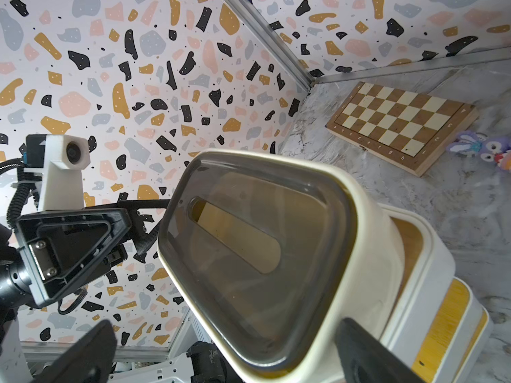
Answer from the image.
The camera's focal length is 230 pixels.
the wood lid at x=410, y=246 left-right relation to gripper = Right.
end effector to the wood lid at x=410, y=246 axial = 1.8 inches.
